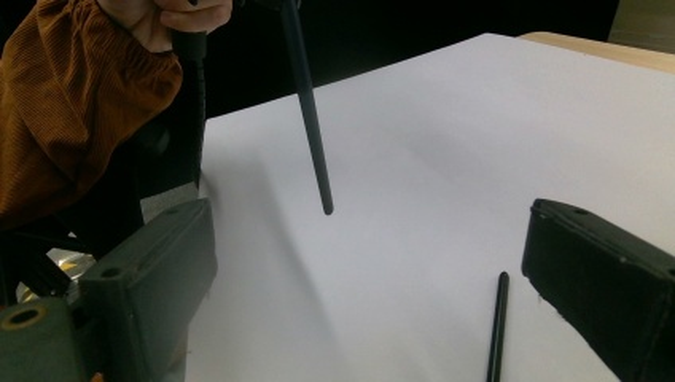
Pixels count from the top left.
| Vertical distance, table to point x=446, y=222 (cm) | 0.0 |
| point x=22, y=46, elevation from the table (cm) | 17.1 |
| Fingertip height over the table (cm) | 11.1 |
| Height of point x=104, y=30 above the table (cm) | 16.8 |
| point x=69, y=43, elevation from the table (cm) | 16.5 |
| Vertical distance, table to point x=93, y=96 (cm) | 12.8 |
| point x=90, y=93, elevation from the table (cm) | 13.1 |
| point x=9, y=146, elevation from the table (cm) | 11.0 |
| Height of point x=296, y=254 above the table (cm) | 0.0 |
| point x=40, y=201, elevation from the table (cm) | 6.2 |
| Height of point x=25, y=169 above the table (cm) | 9.1 |
